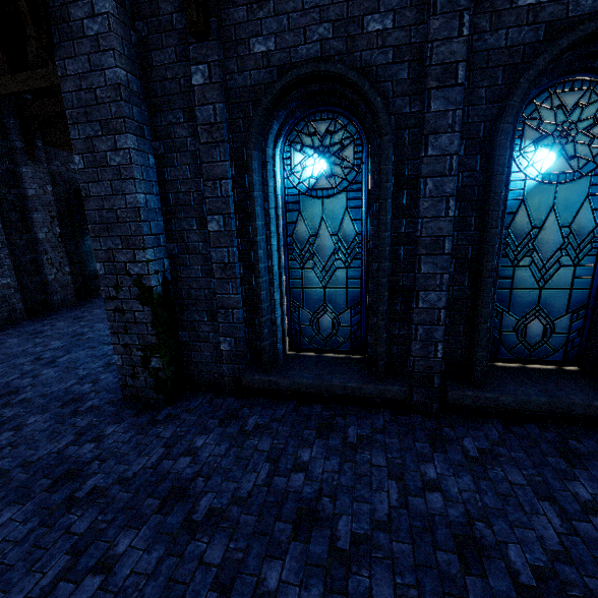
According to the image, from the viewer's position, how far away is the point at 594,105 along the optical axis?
403cm

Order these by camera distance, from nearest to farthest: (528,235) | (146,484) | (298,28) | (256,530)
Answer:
(256,530) → (146,484) → (298,28) → (528,235)

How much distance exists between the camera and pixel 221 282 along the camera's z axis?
5094 mm

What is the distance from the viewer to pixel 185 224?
505 cm

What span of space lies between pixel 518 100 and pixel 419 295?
238cm

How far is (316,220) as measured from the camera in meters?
5.01

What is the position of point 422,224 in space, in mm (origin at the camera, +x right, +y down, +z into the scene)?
(1598, -964, 4301)

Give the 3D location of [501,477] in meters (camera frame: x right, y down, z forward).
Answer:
(2.31, 2.04, 3.75)

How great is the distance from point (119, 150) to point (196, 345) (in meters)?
3.14

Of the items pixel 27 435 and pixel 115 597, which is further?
pixel 27 435

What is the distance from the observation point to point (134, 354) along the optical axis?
526cm

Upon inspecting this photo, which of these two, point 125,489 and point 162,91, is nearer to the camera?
point 125,489

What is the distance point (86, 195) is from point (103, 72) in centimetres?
162

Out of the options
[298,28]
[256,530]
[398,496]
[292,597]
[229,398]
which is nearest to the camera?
[292,597]

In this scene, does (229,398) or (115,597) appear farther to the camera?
(229,398)

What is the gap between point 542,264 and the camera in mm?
4546

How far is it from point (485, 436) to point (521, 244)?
104 inches

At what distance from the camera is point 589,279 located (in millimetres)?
4478

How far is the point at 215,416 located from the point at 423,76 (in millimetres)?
5404

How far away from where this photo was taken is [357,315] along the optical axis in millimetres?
5247

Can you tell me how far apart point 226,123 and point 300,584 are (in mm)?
5284

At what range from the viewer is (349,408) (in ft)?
17.0

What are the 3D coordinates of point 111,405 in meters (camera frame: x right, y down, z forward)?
(-3.23, 1.83, 5.45)
